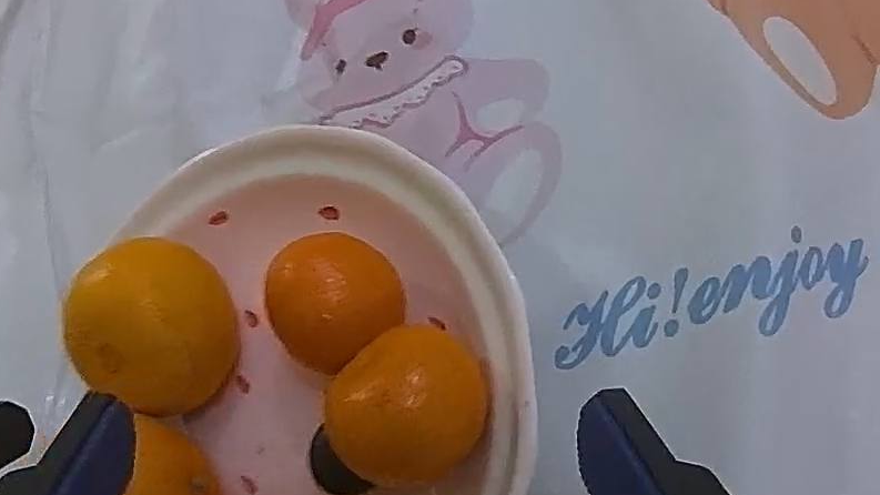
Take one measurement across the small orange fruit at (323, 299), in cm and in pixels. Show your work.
Real size ≈ 3.9 cm
Opposite edges: (277, 335), (383, 254)
Apparent size = √((383 − 277)² + (335 − 254)²) = 133 px
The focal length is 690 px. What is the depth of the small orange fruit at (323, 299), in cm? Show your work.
Depth = focal length × real size ÷ apparent size = 690 × 3.9 ÷ 133 = 20.2 cm
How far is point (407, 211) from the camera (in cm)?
20.7
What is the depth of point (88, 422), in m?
0.103
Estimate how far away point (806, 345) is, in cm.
13.9
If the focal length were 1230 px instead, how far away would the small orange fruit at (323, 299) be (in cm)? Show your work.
Depth = focal length × real size ÷ apparent size = 1230 × 3.9 ÷ 133 = 36.1 cm
